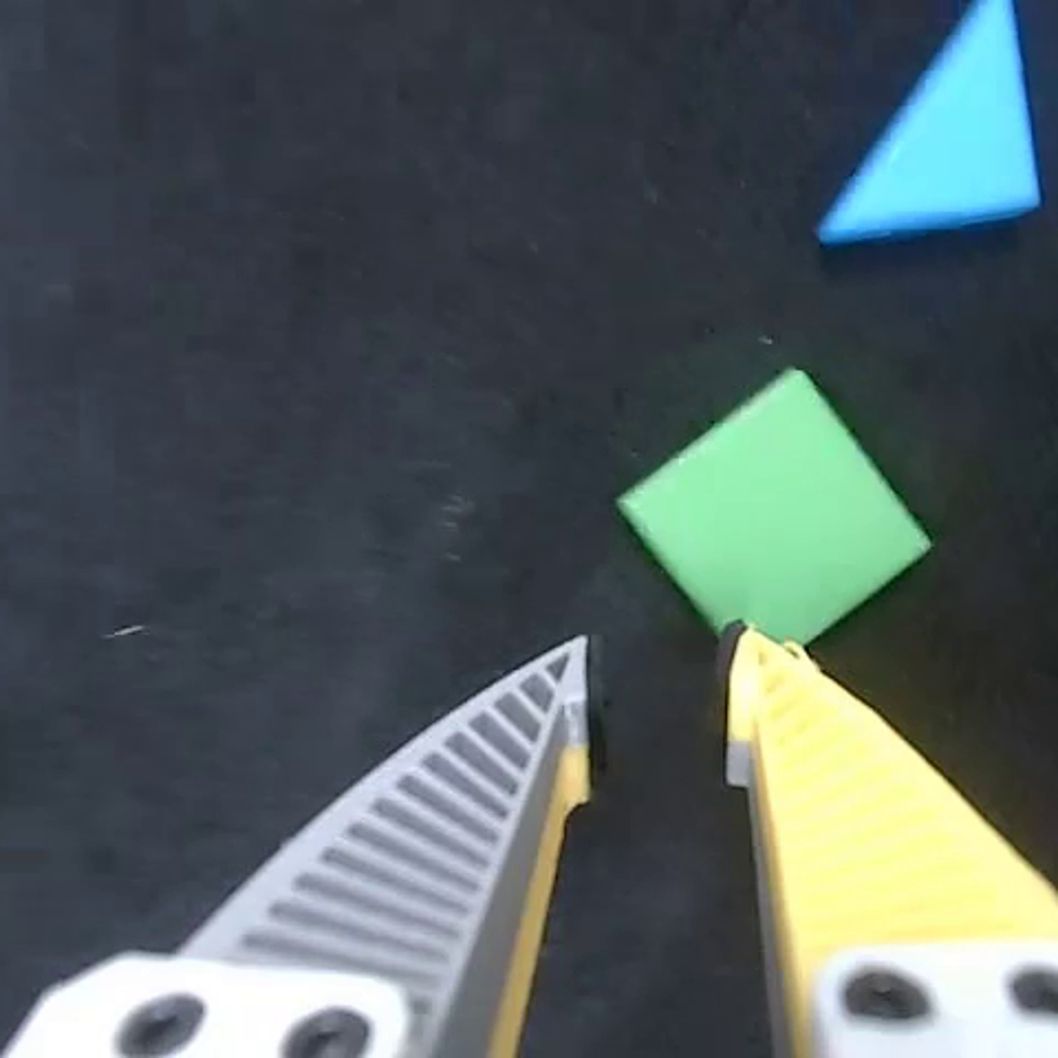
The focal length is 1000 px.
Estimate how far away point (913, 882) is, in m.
0.087
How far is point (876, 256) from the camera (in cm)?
16.2
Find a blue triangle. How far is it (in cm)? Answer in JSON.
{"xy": [946, 142], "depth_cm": 15.5}
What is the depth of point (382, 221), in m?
0.154
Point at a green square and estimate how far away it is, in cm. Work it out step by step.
Position in the image: (779, 505)
Endpoints: (705, 432), (845, 616)
Apparent size = sqrt((845 - 705)^2 + (616 - 432)^2) = 231 px
Actual size ≈ 3.6 cm
Depth = focal length * actual size / apparent size = 1000 * 3.6 / 231 = 15.6 cm
